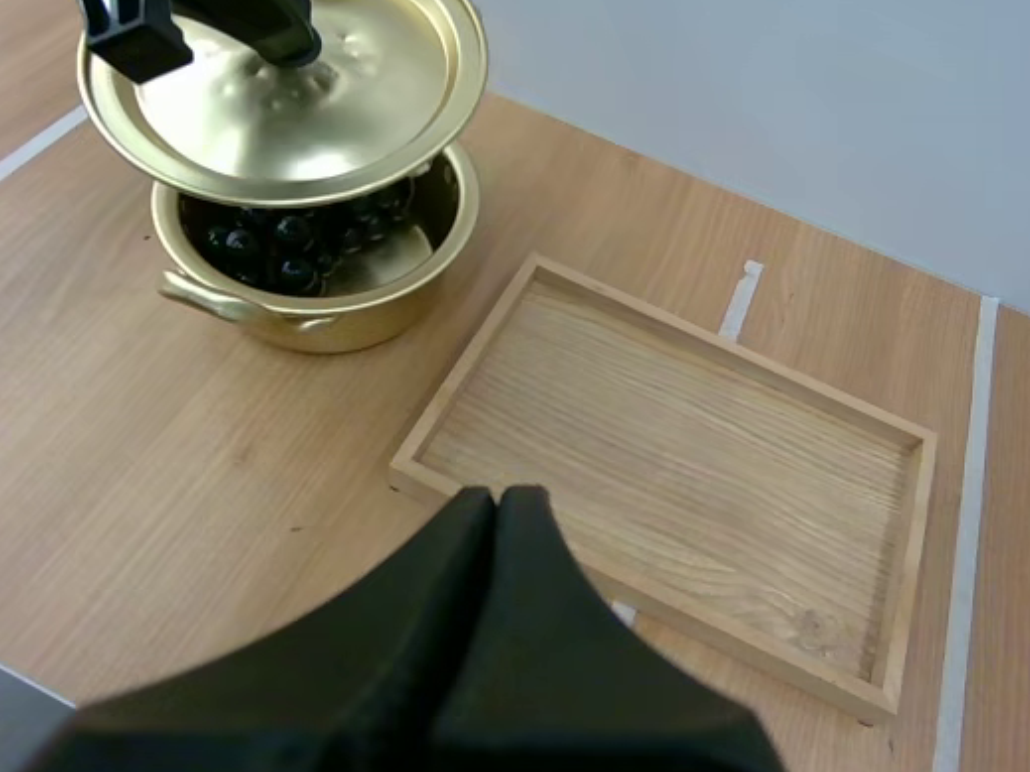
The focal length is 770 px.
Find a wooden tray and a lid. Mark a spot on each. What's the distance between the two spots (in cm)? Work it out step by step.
Wooden tray: at (739, 501), depth ≈ 40.9 cm
Lid: at (233, 129), depth ≈ 32.2 cm
Difference across the image ≈ 29.0 cm
Depth difference = 40.9 - 32.2 = 8.7 cm
Straight-line distance = √(difference across the image² + depth difference²) = √(29.0² + 8.7²) = 30.3 cm
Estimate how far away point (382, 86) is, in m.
0.35
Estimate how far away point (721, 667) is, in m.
0.36
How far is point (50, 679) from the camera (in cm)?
31.7
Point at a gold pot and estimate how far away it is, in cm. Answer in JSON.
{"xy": [382, 292], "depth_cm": 37.7}
